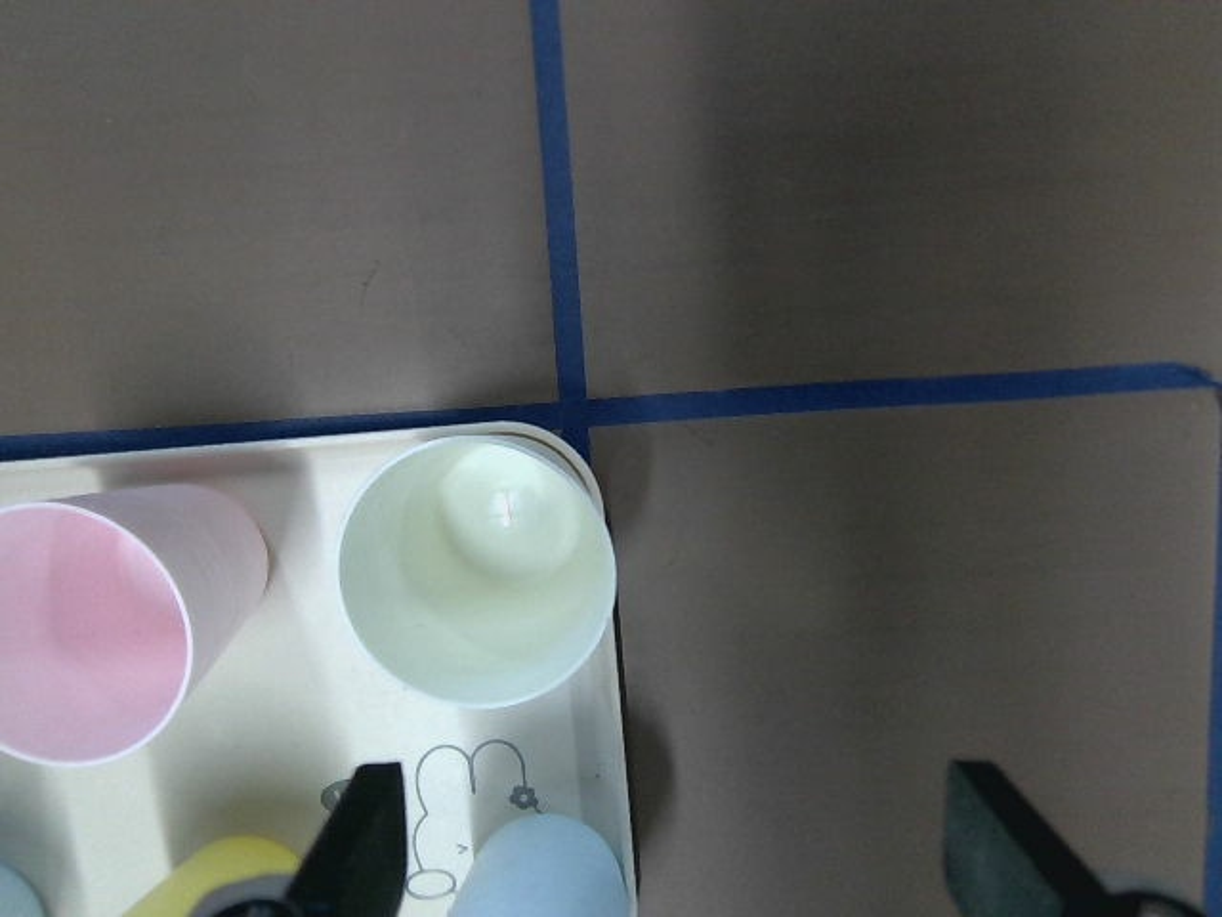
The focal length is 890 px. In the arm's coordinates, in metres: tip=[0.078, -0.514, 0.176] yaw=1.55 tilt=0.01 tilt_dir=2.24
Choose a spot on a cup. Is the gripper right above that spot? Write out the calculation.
Cup: at (128, 587)
Going straight down, the gripper lands at: (650, 568)
Error right in the image ≈ -0.182 m
Error up in the image ≈ 0.001 m
Image right, in the arm's axes = (cos(yaw), sin(yaw)) = (cos(1.55), sin(1.55)) = (0.021, 1.000)
Image up, in the arm's axes = (-sin(yaw), cos(yaw)) = (-1.000, 0.021)
Move = error right × image right + error up × image up = -0.182 × (0.021, 1.000) + 0.001 × (-1.000, 0.021) = (-0.005, -0.182) m
Target = tip + move = (0.078, -0.514) + (-0.005, -0.182) = (0.073, -0.696) m
Distance to move = √((-0.005)² + (-0.182)²) = 0.182 m
Lined up (within 0.02 m)? 0.182 ≥ 0.02, so no
